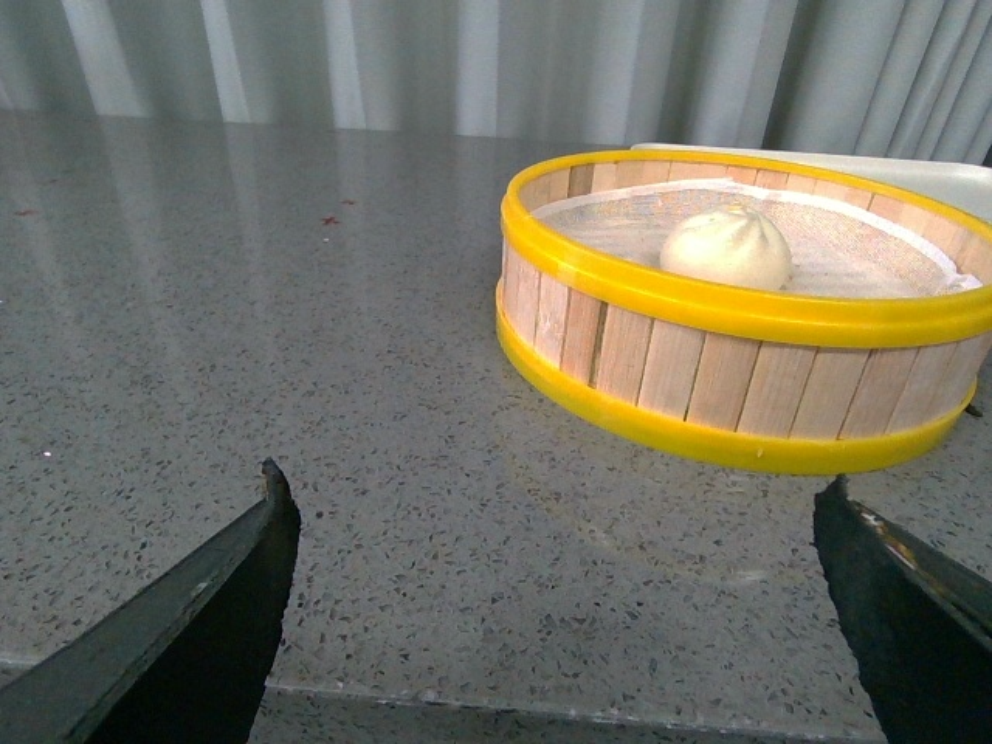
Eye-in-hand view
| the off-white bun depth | 26.7 cm |
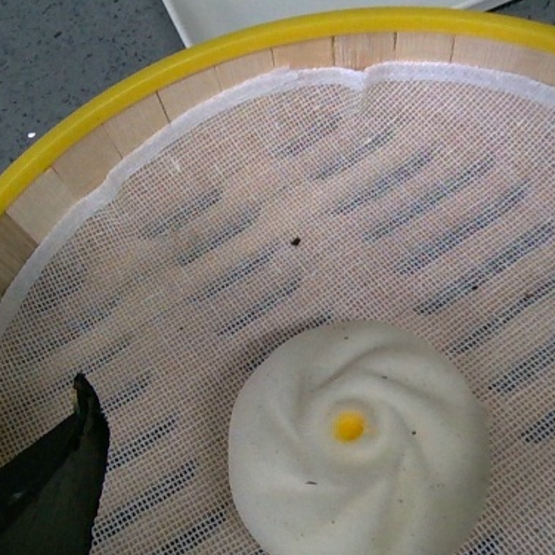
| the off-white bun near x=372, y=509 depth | 10.9 cm |
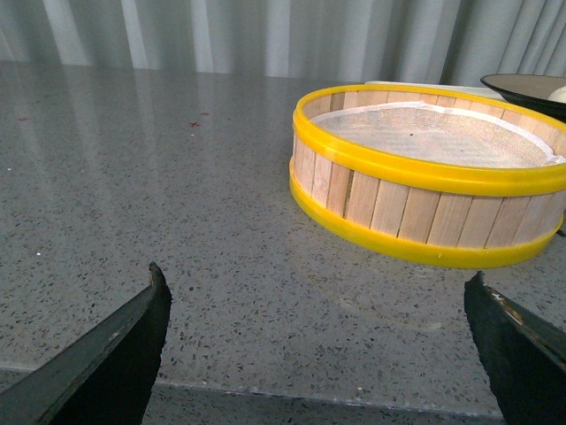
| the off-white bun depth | 39.0 cm |
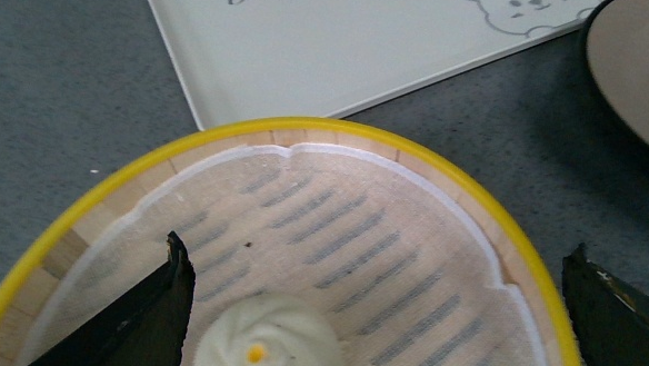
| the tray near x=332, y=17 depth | 38.8 cm |
